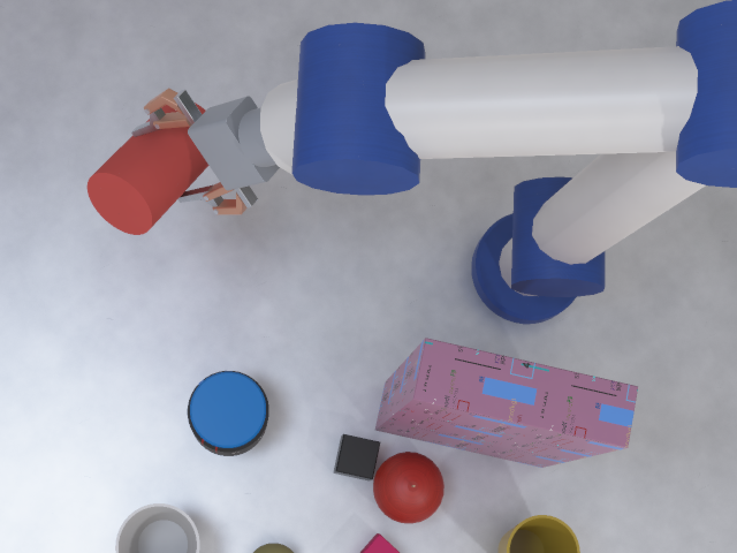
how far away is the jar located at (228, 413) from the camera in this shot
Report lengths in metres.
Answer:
1.30
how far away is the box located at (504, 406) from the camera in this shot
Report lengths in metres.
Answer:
1.09
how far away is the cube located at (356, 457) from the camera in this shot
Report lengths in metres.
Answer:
1.36
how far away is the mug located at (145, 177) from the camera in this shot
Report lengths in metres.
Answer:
1.06
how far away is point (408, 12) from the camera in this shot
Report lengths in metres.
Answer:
1.50
